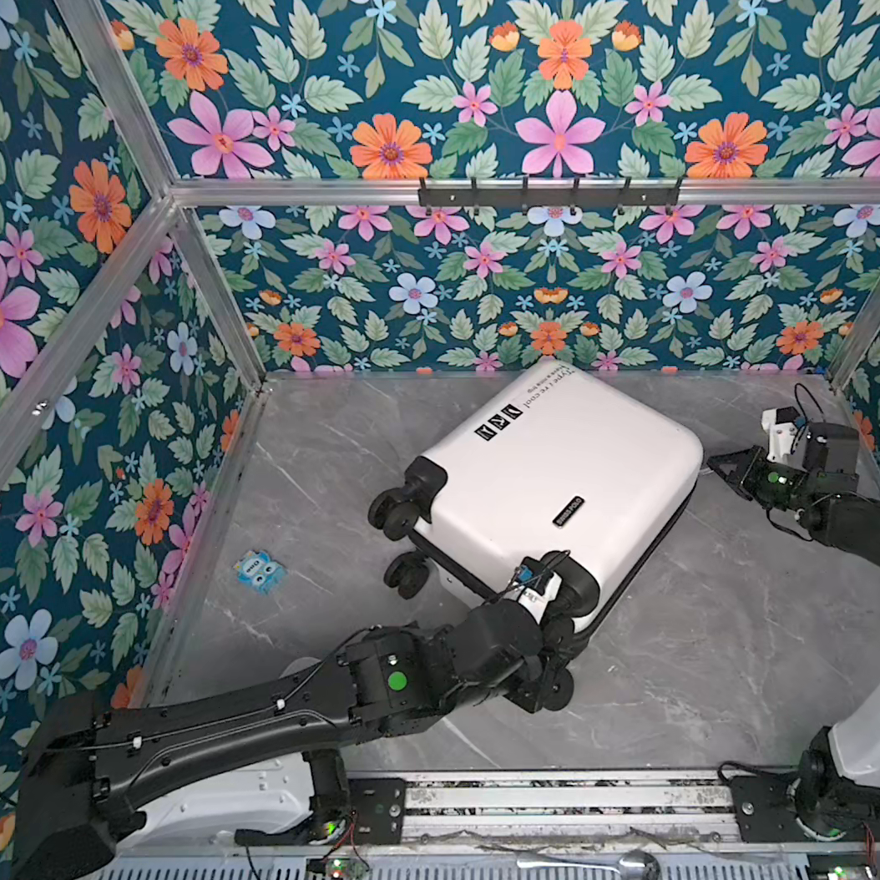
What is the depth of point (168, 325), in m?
0.979
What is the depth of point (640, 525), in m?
0.791
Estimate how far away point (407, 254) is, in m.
1.053
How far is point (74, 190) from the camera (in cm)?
77.8
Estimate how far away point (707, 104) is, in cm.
86.1
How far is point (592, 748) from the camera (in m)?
0.803
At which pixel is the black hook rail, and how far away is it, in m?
(460, 193), 0.929 m
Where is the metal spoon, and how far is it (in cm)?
(641, 868), 68.7 cm
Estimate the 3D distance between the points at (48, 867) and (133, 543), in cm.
56.3
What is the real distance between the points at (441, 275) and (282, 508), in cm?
48.7
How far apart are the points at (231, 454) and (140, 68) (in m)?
0.632
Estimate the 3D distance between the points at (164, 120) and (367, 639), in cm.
80.0
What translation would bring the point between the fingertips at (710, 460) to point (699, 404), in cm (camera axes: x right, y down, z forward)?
4.9, -9.8, 22.5
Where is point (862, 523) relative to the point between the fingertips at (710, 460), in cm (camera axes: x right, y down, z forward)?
6.6, 5.3, -30.6
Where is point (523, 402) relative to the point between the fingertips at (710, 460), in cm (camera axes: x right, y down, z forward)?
-29.7, -8.7, -7.3
